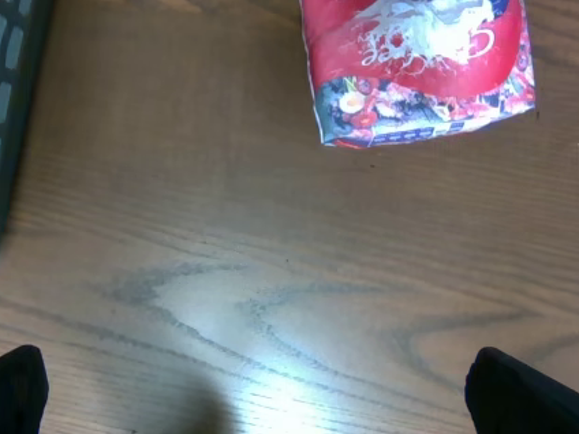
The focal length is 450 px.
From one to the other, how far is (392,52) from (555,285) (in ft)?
0.70

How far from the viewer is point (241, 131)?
331 millimetres

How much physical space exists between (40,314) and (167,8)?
258mm

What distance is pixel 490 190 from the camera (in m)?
0.34

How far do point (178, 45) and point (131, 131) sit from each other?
7.3 cm

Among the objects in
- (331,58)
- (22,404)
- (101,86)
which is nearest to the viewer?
(22,404)

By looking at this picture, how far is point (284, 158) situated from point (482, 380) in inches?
10.06

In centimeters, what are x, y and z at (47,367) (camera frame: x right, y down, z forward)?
(-19.5, 12.1, 33.9)

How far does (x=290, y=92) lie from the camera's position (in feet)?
1.08

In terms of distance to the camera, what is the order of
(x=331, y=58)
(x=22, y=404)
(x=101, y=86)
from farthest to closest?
(x=101, y=86) > (x=331, y=58) > (x=22, y=404)

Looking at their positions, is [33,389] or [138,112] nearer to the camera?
[33,389]

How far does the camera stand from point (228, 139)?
0.33m

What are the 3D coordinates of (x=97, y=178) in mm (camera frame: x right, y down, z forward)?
(-148, -30, 331)

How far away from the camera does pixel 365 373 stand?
34.6 centimetres

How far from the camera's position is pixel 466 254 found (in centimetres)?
34.2

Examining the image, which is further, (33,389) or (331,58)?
(331,58)

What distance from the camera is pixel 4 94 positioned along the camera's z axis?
274 mm

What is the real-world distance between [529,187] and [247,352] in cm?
24.4

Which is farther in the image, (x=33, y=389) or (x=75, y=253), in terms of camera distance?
(x=75, y=253)

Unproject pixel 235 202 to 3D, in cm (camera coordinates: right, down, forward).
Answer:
(-4.2, -1.1, 33.5)

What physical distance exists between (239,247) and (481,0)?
0.22 metres

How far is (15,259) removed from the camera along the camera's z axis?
0.33 meters

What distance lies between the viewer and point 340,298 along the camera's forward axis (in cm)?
34.1
